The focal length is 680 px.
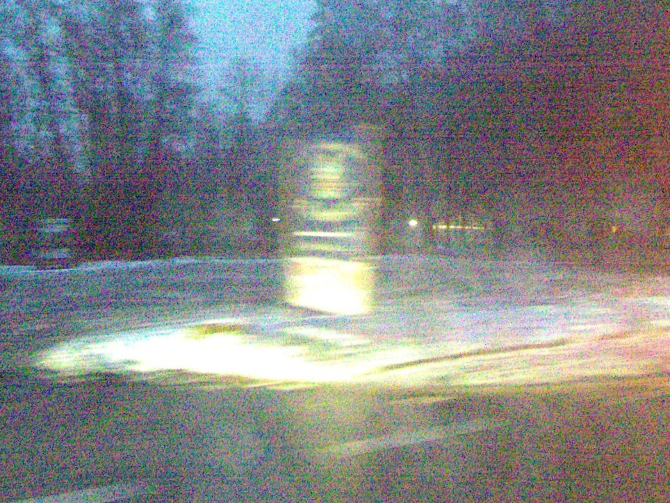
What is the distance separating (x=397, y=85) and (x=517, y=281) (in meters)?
39.1

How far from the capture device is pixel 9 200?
45642mm

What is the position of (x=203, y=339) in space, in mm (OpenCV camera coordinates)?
(-1625, 1034, 8380)

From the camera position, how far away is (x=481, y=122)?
1787 inches

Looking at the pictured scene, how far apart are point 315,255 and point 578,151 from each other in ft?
111

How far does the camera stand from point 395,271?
21318mm

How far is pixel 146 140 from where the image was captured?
45767mm

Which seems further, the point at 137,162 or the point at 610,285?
the point at 137,162

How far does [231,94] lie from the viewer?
5233cm

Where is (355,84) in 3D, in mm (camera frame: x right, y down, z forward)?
(1565, -12634, 53466)

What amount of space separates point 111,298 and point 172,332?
18.8 ft

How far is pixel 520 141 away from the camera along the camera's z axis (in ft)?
117

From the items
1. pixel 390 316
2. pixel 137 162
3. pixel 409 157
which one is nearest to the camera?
pixel 390 316

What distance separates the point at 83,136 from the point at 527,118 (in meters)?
27.5

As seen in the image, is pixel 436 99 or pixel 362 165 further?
pixel 436 99

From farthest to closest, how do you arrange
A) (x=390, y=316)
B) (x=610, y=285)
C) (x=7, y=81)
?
(x=7, y=81) > (x=610, y=285) > (x=390, y=316)

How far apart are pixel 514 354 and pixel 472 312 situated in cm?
368

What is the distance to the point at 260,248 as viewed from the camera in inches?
1436

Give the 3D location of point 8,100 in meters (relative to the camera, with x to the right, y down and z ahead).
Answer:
(-22.57, -9.99, 45.74)

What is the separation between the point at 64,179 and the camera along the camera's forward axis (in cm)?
4271

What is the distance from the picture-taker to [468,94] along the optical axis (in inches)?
1652

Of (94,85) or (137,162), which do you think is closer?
(94,85)

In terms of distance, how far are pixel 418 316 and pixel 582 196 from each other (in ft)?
116
